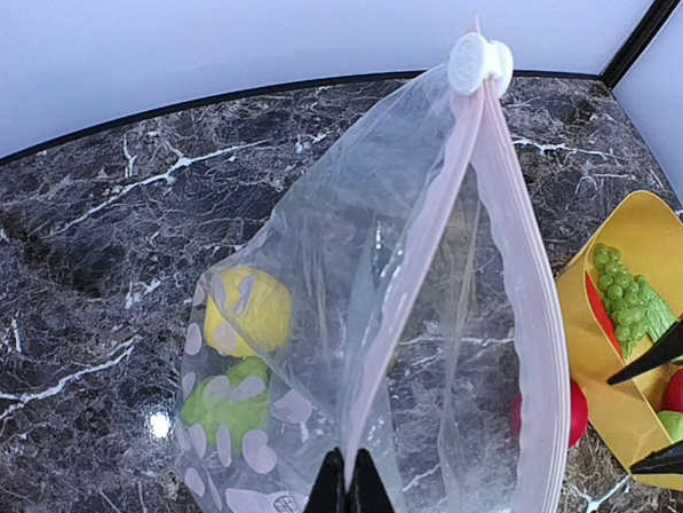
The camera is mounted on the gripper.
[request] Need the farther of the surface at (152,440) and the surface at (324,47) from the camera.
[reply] the surface at (324,47)
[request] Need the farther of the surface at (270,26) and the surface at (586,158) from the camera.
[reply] the surface at (586,158)
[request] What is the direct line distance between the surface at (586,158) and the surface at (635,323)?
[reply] around 269 mm
